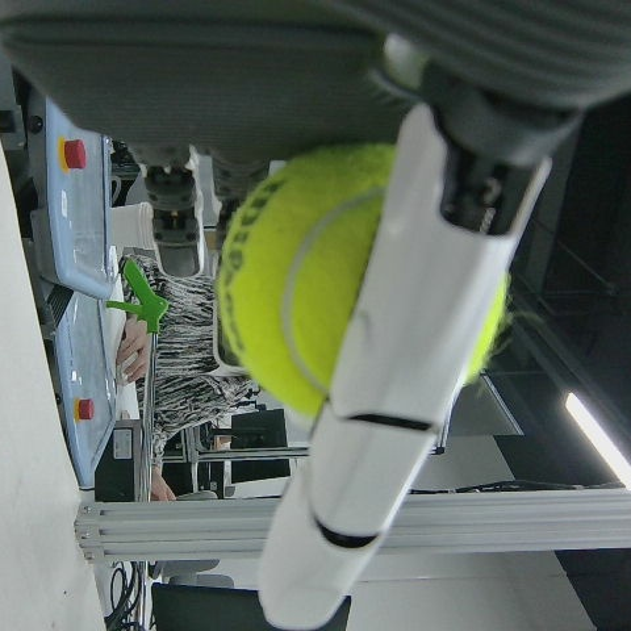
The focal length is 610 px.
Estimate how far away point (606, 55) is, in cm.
6.1
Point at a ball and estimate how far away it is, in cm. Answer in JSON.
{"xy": [299, 243], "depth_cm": 10.0}
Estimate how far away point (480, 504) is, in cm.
63.6
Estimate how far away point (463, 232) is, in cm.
7.7
